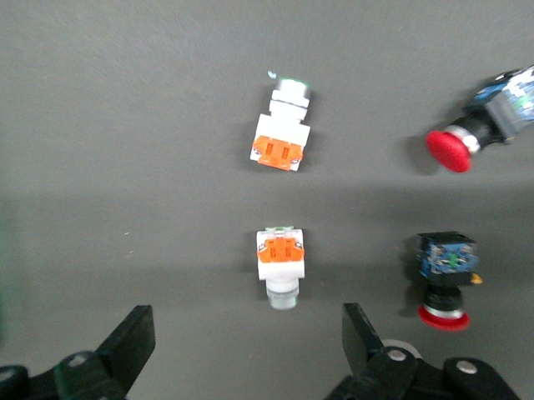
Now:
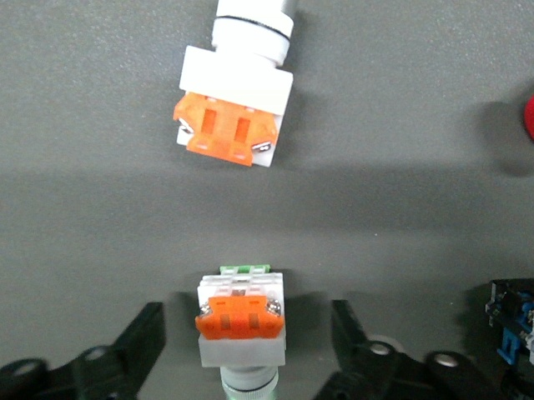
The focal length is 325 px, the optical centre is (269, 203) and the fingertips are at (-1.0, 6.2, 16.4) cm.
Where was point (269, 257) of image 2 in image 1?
[293, 221]
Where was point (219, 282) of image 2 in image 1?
[267, 234]
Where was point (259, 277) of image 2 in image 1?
[288, 231]
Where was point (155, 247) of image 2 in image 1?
[229, 216]
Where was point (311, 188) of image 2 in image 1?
[317, 183]
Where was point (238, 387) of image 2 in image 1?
[278, 291]
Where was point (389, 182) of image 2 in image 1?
[359, 179]
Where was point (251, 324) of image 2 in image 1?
[286, 254]
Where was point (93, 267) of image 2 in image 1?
[193, 226]
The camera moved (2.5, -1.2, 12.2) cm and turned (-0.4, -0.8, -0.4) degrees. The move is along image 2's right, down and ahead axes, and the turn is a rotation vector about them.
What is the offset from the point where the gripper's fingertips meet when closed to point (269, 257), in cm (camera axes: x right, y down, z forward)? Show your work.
Match in image 1: (293, 221)
Lens distortion: small
Corrected for the turn = (293, 221) rotated by (0.4, 0.8, 0.4) degrees = (297, 219)
Disparity in y = 219 - 257 = -38 px
Pixels from centre = 219 - 203 = 16 px
Depth = (focal length * move down - pixels from centre * move ahead) / disparity = (325 * (-1.2) - 16 * 12.2) / (-38) = (-390 - 195.2) / (-38) = -585.2 / (-38) = 15.4 cm
Right of the camera = (x - centre x) * depth / focal length = (269 - 269) * 15.4 / 325 = 0.0 cm
Down from the camera = (y - centre y) * depth / focal length = (257 - 203) * 15.4 / 325 = 2.6 cm
Offset = (right, down, depth) - fingertips = (0.0, 2.6, 15.4) - (-1.0, 6.2, 16.4) = (1.0, -3.6, -1.0) cm
Between the fingers? no
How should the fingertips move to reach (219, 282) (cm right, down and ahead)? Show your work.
Match in image 1: (267, 234)
Lens distortion: small
Corrected for the turn = (267, 234) rotated by (0.4, 0.8, 0.4) degrees = (271, 232)
Disparity in x = 271 - 219 = 52 px
Pixels from centre = 271 - 269 = 2 px
Depth = (focal length * move right - pixels from centre * move ahead) / disparity = (325 * 2.5 - 2 * 12.2) / 52 = (812.5 - 24.4) / 52 = 788.1 / 52 = 15.2 cm
Right of the camera = (x - centre x) * depth / focal length = (219 - 269) * 15.2 / 325 = -2.3 cm
Down from the camera = (y - centre y) * depth / focal length = (282 - 203) * 15.2 / 325 = 3.7 cm
Offset = (right, down, depth) - fingertips = (-2.3, 3.7, 15.2) - (-1.0, 6.2, 16.4) = (-1.3, -2.5, -1.2) cm
Between the fingers? no
